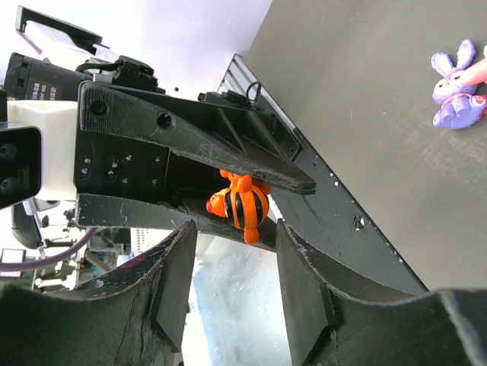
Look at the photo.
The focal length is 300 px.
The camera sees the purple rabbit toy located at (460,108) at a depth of 26.7 centimeters.
